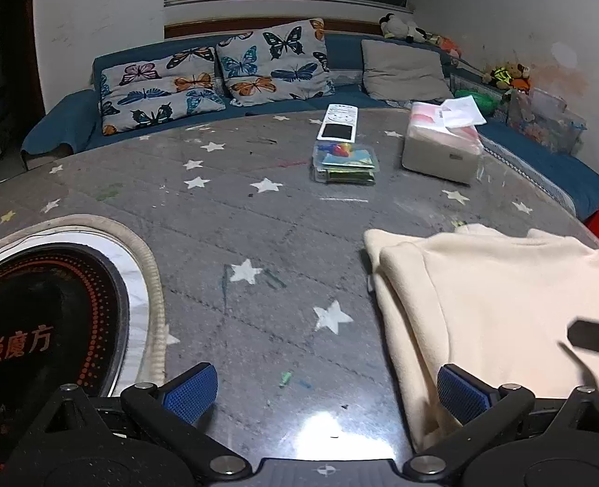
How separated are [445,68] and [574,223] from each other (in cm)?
225.2

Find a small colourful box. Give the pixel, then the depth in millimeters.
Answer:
[344,162], 334 millimeters

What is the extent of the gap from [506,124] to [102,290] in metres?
2.147

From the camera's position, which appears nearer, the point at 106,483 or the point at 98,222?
the point at 106,483

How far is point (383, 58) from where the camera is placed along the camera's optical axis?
6.210ft

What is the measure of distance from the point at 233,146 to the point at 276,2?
2.280 m

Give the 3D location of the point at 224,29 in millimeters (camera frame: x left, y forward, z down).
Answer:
(497, 1835, -1361)

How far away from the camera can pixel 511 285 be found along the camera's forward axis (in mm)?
203

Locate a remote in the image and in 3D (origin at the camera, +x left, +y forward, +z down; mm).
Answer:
(338, 122), at (-51, 449, -167)

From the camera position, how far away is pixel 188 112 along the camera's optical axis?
1.472m

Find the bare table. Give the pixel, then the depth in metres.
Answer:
[242,217], 0.290 metres

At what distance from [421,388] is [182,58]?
1855 millimetres

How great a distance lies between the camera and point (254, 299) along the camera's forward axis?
21.7 centimetres

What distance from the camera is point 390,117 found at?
0.532 metres

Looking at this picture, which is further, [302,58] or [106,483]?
[302,58]

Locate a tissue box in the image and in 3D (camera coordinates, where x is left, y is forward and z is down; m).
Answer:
(444, 147), at (-0.155, 0.342, -0.108)

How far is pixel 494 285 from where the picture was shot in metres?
0.203

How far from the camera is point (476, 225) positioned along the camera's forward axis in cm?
26.0

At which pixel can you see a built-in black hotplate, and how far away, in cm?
[35, 337], 18.7 cm

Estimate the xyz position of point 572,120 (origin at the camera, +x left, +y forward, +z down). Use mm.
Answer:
(-1466, 1362, -744)

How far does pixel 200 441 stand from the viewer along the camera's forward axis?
66mm

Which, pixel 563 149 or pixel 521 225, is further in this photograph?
pixel 563 149
